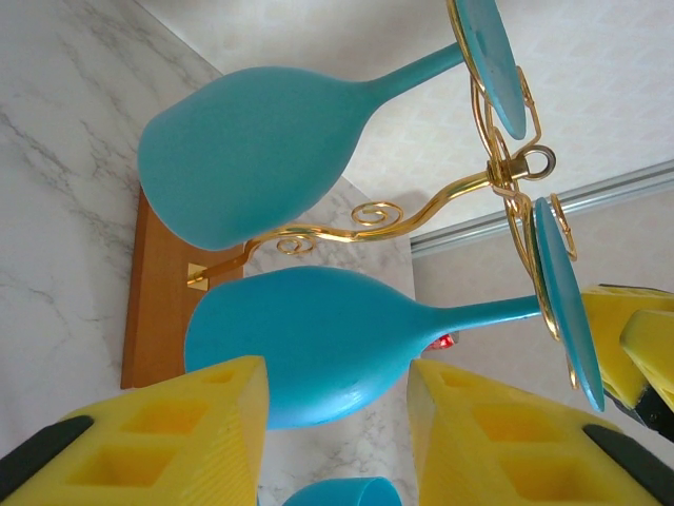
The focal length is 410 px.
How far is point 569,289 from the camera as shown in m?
0.14

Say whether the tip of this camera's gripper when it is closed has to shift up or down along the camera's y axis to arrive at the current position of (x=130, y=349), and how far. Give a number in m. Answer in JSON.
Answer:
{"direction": "down", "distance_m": 0.052}

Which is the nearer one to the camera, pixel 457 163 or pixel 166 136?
pixel 166 136

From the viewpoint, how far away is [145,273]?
0.36 m

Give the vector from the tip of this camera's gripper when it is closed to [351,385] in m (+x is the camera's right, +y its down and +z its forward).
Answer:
(0.006, 0.026, 0.077)

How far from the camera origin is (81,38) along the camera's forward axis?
1.285 feet

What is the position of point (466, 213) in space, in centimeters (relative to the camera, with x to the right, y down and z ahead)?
(28.6, -8.3, 90.3)

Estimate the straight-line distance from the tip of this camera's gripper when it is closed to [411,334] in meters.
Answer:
0.08

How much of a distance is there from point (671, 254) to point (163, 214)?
2.772 ft

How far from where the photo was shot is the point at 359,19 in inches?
18.90

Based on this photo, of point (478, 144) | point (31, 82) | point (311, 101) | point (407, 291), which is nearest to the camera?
point (311, 101)

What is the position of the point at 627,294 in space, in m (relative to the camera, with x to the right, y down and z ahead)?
(0.138, 0.020, 0.193)

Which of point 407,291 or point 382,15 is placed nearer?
point 382,15

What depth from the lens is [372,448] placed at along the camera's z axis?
625 mm

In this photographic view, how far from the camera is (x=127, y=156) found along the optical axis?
0.40 meters

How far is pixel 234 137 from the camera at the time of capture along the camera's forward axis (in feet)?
0.58

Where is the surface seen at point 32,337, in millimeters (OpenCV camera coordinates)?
(-222, 63, 298)

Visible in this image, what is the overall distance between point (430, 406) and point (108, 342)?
1.123ft

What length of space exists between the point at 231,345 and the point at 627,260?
0.81 m

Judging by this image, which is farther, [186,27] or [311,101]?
[186,27]

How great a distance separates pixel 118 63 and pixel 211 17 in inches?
4.95

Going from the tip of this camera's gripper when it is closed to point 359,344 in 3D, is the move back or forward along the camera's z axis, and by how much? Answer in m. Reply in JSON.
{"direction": "forward", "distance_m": 0.076}

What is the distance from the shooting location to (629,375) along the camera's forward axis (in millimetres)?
192

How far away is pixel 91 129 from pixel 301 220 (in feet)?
1.01

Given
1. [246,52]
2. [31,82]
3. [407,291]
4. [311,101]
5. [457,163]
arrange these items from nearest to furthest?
1. [311,101]
2. [31,82]
3. [246,52]
4. [457,163]
5. [407,291]

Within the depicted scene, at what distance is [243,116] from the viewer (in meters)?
0.17

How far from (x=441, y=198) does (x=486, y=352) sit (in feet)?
2.11
